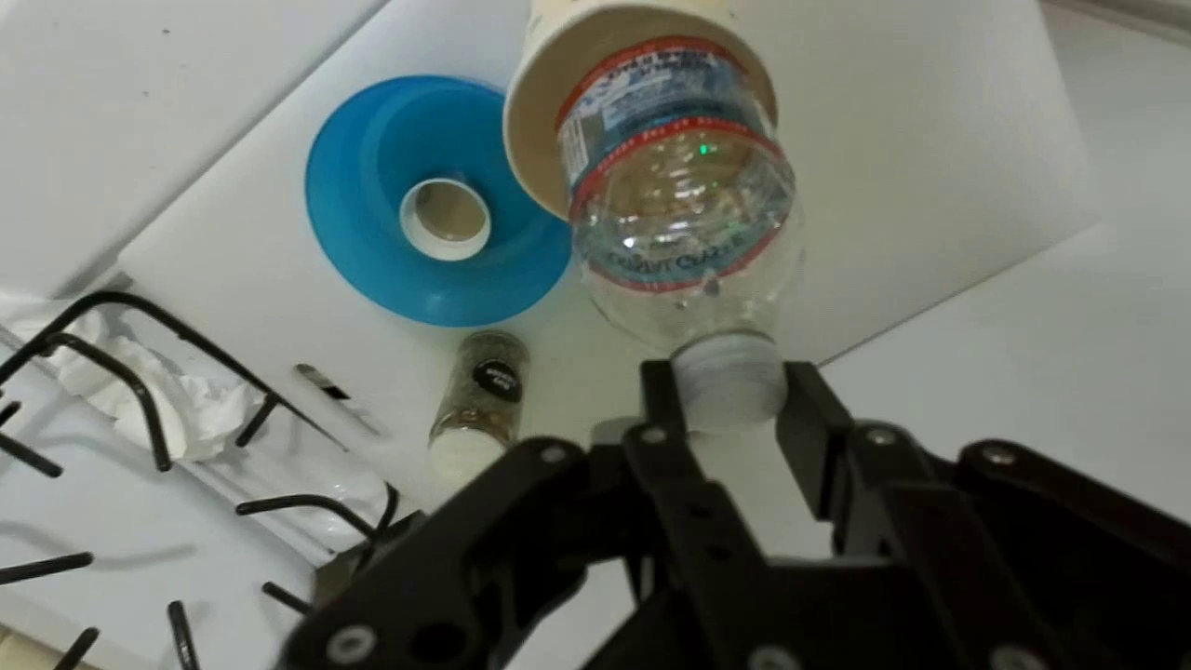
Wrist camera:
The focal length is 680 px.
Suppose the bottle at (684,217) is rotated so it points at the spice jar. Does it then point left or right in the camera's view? left
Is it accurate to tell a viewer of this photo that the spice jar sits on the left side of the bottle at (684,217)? yes
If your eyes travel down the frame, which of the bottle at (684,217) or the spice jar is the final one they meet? the spice jar
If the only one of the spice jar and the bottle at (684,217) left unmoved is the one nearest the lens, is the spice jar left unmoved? no
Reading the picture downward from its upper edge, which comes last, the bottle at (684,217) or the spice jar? the spice jar
